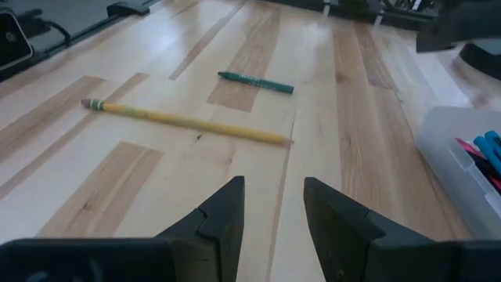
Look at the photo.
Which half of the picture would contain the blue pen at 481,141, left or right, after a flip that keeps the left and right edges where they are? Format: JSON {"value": "right"}
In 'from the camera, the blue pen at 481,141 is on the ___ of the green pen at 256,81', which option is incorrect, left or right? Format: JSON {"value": "left"}
